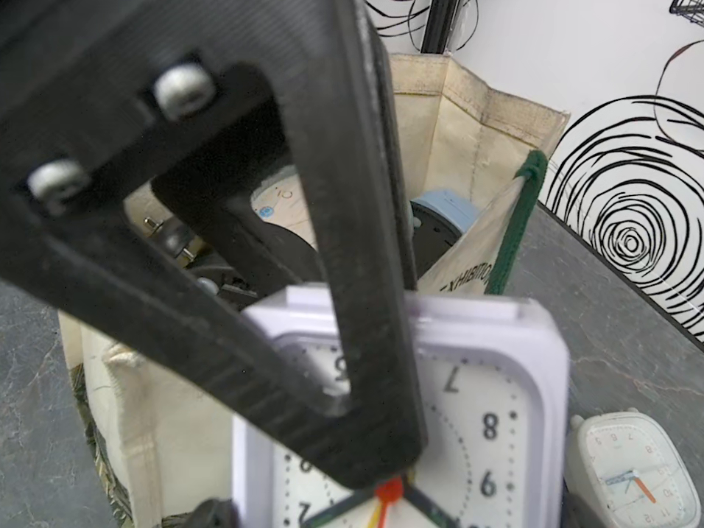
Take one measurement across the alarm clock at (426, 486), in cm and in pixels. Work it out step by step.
Real span ≈ 6.0 cm
Opposite edges: (231, 475), (562, 495)
Span in pixels = √((562 − 231)² + (495 − 475)²) = 332 px
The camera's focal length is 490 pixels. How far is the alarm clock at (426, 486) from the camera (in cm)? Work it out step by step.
Distance = focal length × real span ÷ span in pixels = 490 × 6.0 ÷ 332 = 8.9 cm
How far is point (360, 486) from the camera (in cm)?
8.4
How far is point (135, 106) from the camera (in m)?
0.064
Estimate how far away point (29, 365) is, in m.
0.396
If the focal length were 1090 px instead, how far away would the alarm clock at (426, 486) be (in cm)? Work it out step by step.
Distance = focal length × real span ÷ span in pixels = 1090 × 6.0 ÷ 332 = 19.7 cm
